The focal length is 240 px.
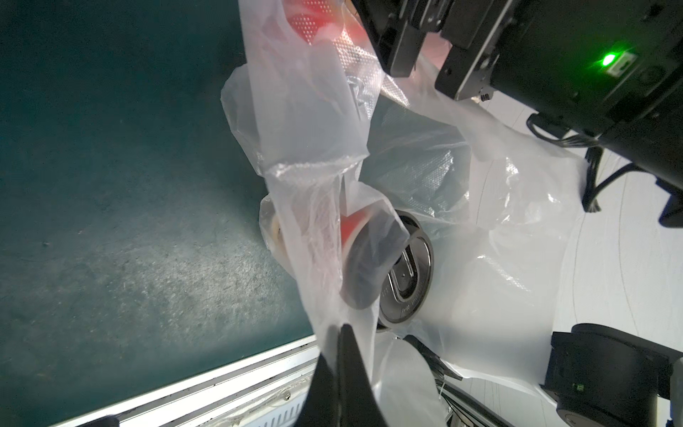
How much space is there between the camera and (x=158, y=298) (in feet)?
0.73

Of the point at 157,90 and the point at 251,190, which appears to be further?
the point at 251,190

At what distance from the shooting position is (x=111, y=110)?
0.18 m

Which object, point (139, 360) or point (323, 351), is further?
point (139, 360)

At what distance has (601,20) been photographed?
86 millimetres

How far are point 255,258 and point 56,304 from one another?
15.5 centimetres

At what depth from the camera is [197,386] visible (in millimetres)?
258

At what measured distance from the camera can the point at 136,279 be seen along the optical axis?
0.686ft

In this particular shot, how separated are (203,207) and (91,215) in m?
0.08

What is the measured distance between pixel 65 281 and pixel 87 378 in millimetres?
82

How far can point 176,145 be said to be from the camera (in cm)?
21.5

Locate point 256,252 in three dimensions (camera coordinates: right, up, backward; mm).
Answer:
(-97, -49, -283)

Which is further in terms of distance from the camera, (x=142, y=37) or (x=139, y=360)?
(x=139, y=360)

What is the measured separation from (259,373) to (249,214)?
19.8 cm

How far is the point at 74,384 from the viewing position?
192mm

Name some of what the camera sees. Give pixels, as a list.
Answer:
- black lid (406, 281)

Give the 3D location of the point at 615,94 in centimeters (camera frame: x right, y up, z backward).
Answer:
(10.2, 3.9, -8.7)

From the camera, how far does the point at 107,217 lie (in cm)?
19.1
